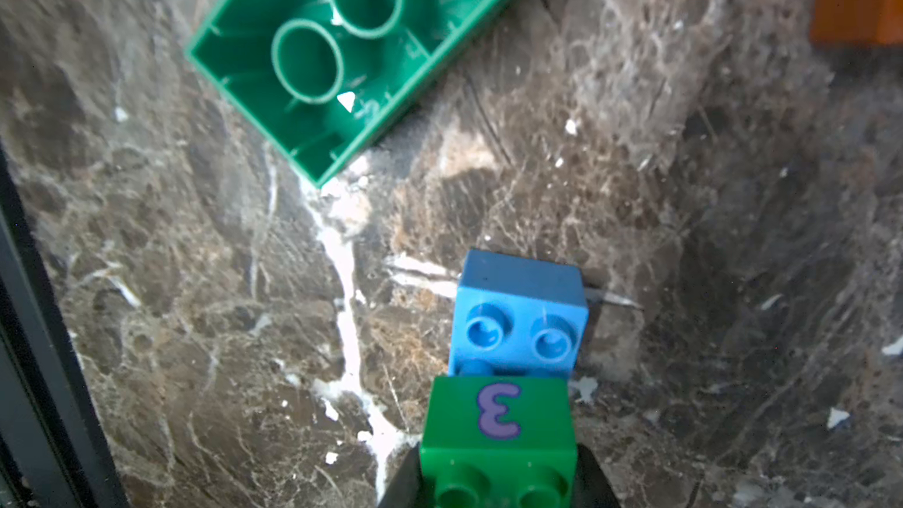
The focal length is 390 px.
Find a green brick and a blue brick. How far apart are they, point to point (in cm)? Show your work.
Green brick: pixel (499, 423), depth ~ 8.1 cm
Blue brick: pixel (518, 314), depth ~ 9.2 cm
Offset across the image ~ 2.0 cm
Depth offset = 9.2 - 8.1 = 1.1 cm
Total distance = sqrt(offset across the image**2 + depth offset**2) = sqrt(2.0**2 + 1.1**2) = 2.3 cm
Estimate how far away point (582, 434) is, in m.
0.136
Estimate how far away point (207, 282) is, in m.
0.121
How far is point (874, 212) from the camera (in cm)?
9.7
